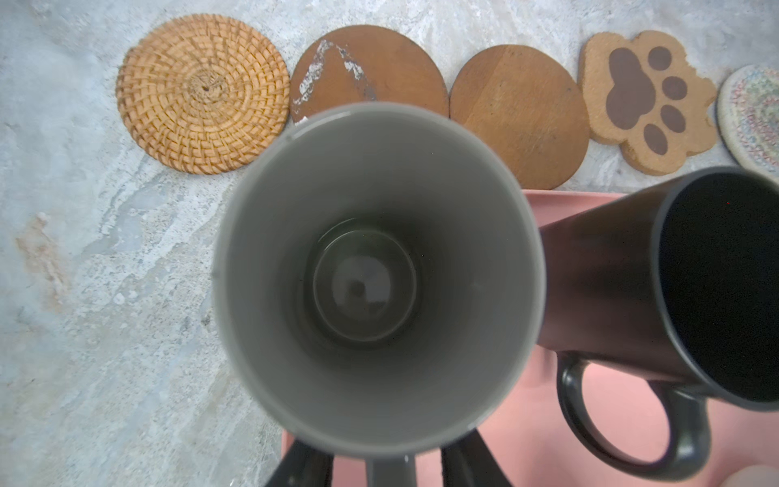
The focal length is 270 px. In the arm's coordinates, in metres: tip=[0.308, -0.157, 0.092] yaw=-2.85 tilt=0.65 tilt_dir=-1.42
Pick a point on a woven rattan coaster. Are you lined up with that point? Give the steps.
Woven rattan coaster: pixel (204, 76)
Spot straight below the gripper: (367, 360)
Error right in the picture ≈ -0.109 m
Error up in the picture ≈ 0.173 m
Picture right, in the arm's axes = (cos(yaw), sin(yaw)) = (cos(-2.85), sin(-2.85)) = (-0.958, -0.287)
Picture up, in the arm's axes = (-sin(yaw), cos(yaw)) = (0.287, -0.958)
Move = error right · picture right + error up · picture up = -0.109 · (-0.958, -0.287) + 0.173 · (0.287, -0.958) = (0.154, -0.134) m
Goal = tip + move = (0.308, -0.157) + (0.154, -0.134) = (0.462, -0.291) m
Length of the move = √(0.154² + (-0.134)²) = 0.204 m
Lined up (within 0.02 m)? 0.204 ≥ 0.02, so no
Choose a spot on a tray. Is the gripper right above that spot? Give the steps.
Tray: pixel (539, 453)
Spot straight below the gripper: (367, 360)
Error right in the picture ≈ 0.111 m
Error up in the picture ≈ -0.055 m
Picture right, in the arm's axes = (cos(yaw), sin(yaw)) = (cos(-2.85), sin(-2.85)) = (-0.958, -0.287)
Picture up, in the arm's axes = (-sin(yaw), cos(yaw)) = (0.287, -0.958)
Move = error right · picture right + error up · picture up = 0.111 · (-0.958, -0.287) + (-0.055) · (0.287, -0.958) = (-0.122, 0.021) m
Goal = tip + move = (0.308, -0.157) + (-0.122, 0.021) = (0.186, -0.136) m
Length of the move = √((-0.122)² + 0.021²) = 0.124 m
Lined up (within 0.02 m)? 0.124 ≥ 0.02, so no
